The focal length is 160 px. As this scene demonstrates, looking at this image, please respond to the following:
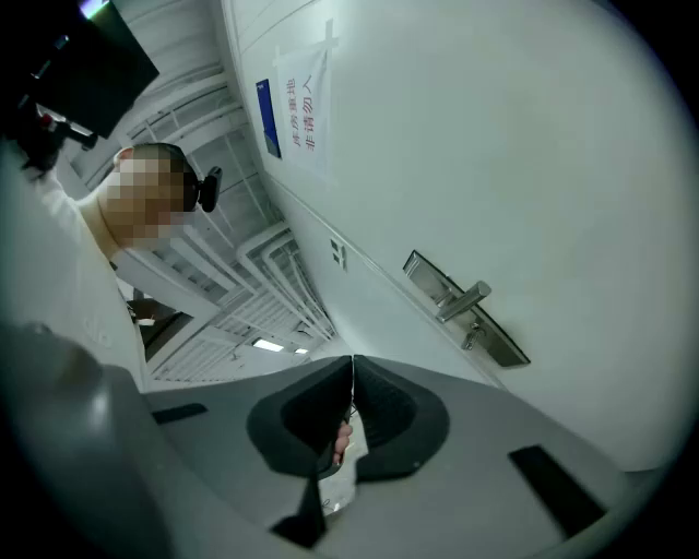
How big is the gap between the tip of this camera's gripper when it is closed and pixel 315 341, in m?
3.432

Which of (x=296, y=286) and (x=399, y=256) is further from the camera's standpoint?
(x=296, y=286)

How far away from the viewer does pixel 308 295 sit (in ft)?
6.579

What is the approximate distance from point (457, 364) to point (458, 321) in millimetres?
210

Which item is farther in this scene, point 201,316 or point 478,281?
point 201,316

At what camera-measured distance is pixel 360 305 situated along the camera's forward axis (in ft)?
2.735

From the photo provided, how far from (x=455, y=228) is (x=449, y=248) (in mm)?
42

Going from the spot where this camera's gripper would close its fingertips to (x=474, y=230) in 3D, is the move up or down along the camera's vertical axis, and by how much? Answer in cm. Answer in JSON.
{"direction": "up", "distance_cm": 13.1}

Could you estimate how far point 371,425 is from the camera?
85 millimetres

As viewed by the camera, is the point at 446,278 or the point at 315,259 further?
the point at 315,259

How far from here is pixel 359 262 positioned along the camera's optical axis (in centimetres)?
57.7

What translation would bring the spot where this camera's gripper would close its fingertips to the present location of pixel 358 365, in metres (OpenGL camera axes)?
(0.010, 0.000, 0.010)

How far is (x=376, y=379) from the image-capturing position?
0.081 m

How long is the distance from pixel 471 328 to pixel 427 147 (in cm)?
36.3

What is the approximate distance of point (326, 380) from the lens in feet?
0.258

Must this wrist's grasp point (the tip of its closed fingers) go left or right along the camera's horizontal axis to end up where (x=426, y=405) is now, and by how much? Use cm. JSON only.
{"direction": "right", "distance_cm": 3.5}

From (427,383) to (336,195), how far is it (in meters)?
0.499

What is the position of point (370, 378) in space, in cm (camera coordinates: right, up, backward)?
(1.0, -5.5, -8.5)

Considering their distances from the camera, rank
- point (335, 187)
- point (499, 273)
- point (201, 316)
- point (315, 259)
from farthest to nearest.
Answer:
point (201, 316) → point (315, 259) → point (335, 187) → point (499, 273)

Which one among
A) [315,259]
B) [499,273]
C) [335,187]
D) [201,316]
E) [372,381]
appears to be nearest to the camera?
[372,381]

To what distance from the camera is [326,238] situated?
2.296 feet

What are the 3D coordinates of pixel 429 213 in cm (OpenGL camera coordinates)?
(13.5, 12.0, -26.5)

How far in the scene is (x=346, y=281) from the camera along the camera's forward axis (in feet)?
2.614

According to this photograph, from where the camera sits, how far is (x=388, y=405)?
0.232ft

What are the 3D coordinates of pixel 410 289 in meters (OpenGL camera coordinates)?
(0.157, -0.024, -0.444)

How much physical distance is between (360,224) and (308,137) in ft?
0.985

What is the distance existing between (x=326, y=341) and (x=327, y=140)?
3293 millimetres
